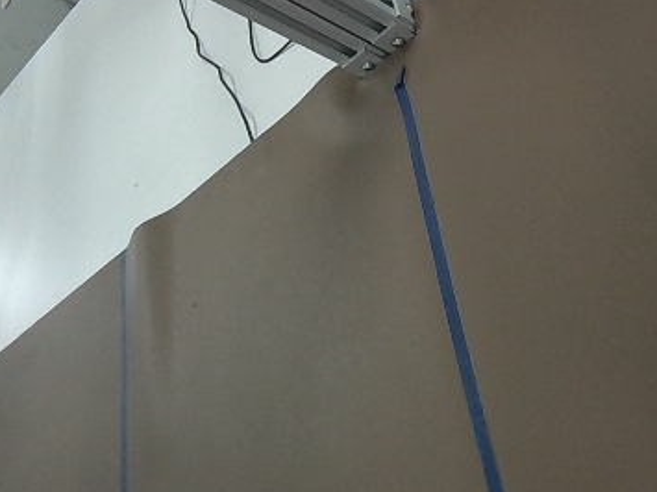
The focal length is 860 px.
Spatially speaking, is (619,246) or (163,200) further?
(163,200)

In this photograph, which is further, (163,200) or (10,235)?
(10,235)

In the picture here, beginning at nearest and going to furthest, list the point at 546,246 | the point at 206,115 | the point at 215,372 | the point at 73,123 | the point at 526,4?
the point at 546,246 → the point at 526,4 → the point at 215,372 → the point at 206,115 → the point at 73,123

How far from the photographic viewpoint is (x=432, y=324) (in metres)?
0.549

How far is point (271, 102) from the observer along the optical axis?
0.951m

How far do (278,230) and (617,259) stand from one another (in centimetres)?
31.3

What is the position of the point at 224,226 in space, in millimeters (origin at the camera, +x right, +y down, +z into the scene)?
(-91, -18, 760)

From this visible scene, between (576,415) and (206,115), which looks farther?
(206,115)

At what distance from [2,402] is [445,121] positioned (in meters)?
0.699

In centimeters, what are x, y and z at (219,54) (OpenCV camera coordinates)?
(-13.7, -24.0, 106.6)

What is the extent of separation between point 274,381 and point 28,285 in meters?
0.799

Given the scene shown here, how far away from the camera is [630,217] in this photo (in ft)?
1.494

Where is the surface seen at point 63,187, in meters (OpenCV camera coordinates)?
(-0.403, -0.090, 1.332)

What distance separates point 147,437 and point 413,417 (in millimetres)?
320

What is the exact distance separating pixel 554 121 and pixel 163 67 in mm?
778

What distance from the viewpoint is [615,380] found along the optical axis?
1.451ft

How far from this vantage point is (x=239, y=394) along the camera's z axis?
68.7cm

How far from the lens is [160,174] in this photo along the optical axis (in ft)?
3.636

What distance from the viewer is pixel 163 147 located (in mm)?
1118

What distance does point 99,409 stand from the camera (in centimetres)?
85.4

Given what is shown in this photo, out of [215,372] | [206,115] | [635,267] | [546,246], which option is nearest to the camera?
[635,267]

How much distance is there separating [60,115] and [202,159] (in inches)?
19.49

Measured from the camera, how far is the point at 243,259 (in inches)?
28.70
